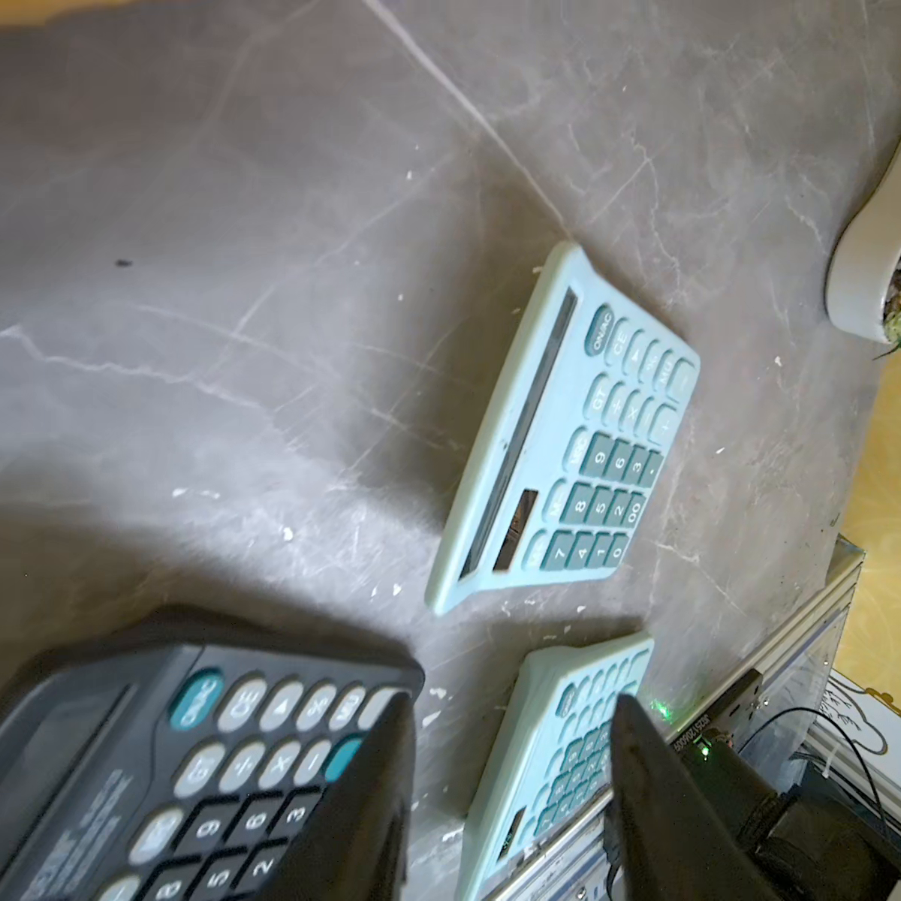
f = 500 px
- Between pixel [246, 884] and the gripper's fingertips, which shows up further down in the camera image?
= Pixel [246, 884]
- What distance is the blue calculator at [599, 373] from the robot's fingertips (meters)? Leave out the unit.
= 0.134
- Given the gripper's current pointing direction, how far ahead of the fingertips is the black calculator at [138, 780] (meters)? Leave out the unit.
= 0.023
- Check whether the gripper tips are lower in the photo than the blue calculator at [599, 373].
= Yes
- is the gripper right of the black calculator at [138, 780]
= Yes
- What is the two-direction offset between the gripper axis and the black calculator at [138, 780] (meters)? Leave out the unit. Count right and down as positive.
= [-0.103, 0.056]
